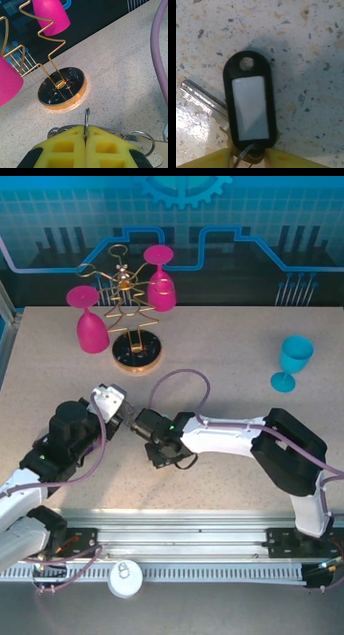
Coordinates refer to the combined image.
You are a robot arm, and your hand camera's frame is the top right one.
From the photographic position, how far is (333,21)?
85 millimetres

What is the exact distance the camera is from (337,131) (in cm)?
9.3

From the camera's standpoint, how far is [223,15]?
3.37 inches

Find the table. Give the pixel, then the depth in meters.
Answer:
(335, 25), 0.085 meters

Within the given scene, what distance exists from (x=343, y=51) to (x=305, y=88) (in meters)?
0.023

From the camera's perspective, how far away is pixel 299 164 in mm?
74

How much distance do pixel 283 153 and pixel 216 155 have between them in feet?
0.093

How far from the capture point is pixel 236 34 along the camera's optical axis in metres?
0.087

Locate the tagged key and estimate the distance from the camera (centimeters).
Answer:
(248, 104), 8.7 centimeters

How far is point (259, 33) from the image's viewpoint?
87mm

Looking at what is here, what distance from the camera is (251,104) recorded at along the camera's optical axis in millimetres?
88

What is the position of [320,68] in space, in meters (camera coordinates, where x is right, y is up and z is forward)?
(0.027, 0.007, 0.088)

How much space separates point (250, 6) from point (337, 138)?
0.240 ft

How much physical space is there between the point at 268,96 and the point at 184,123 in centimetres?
4.4

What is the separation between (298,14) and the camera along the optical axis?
85 mm

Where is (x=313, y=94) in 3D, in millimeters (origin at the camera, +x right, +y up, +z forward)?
(24, -5, 90)
